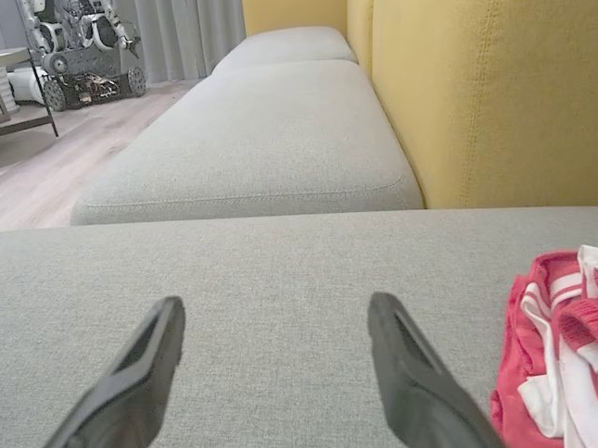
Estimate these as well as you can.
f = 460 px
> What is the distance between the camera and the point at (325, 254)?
410 millimetres
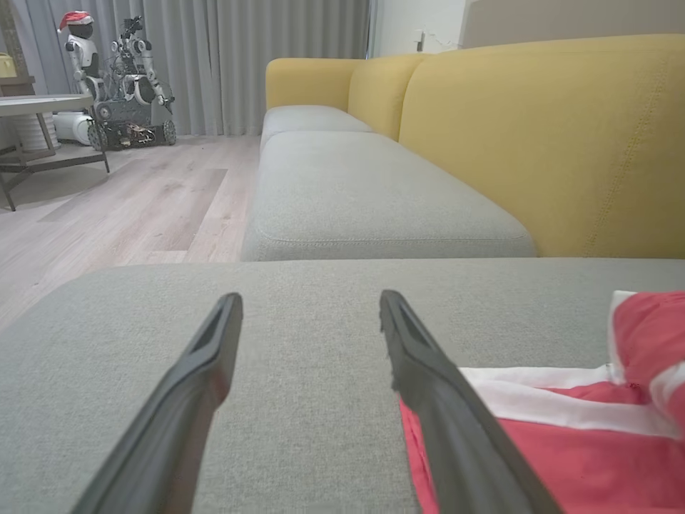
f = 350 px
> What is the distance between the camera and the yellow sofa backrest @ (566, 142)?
681 millimetres
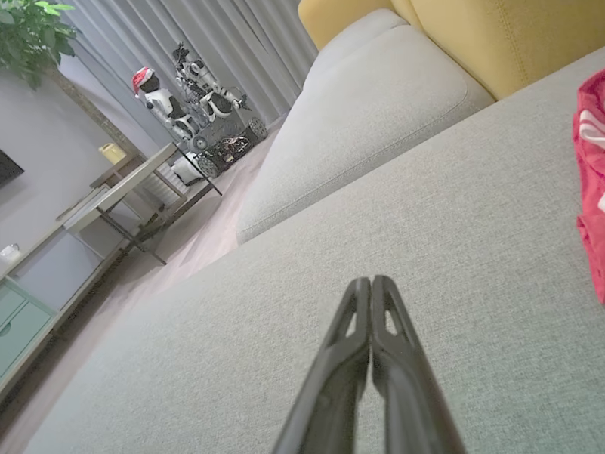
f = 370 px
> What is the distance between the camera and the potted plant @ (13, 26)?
3036 millimetres
